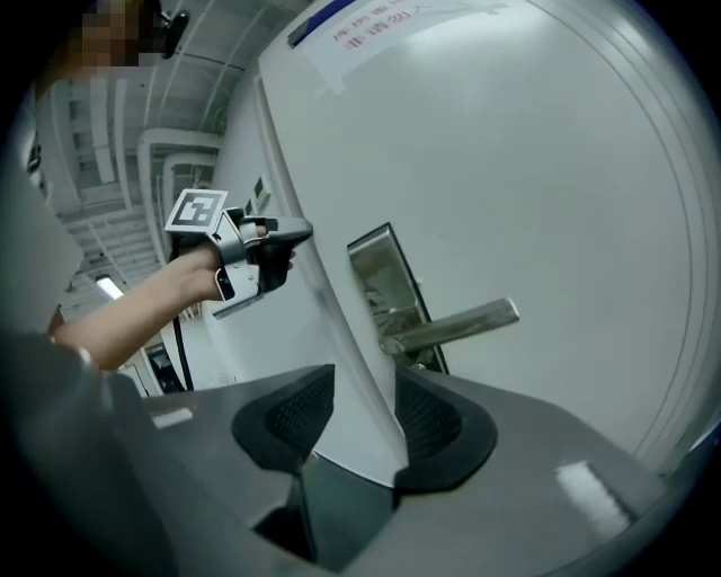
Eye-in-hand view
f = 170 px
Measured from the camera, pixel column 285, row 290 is 0.478 m away.
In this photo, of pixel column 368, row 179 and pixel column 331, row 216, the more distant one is pixel column 331, row 216.
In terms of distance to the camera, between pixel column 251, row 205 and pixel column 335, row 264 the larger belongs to pixel column 251, row 205.
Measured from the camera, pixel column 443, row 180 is 0.158 m away.
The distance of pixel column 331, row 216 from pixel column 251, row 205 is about 0.455 m.
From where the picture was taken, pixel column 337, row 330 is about 0.384 m away.
